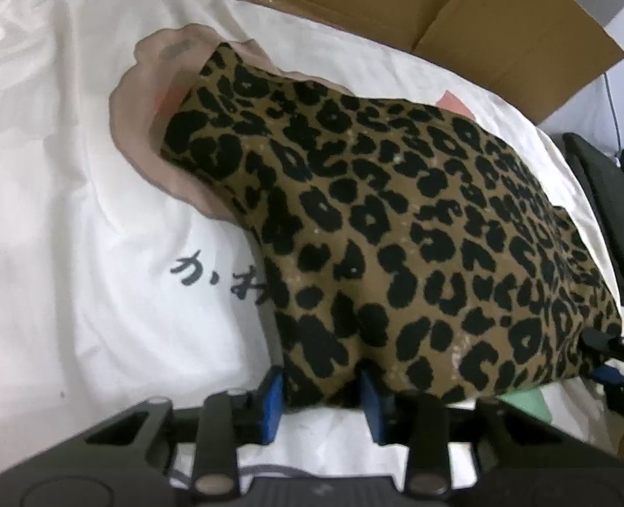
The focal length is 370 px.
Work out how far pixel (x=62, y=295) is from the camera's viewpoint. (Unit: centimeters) Approximately 12.5 cm.
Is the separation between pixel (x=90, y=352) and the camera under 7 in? Yep.
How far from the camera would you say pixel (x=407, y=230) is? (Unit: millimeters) Somewhere near 169 mm.
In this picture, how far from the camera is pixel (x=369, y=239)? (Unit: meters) 0.161 m or so.
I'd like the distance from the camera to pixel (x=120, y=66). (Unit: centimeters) Pixel (x=120, y=66) sits about 20.5 cm away.
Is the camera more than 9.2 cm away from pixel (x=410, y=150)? Yep.
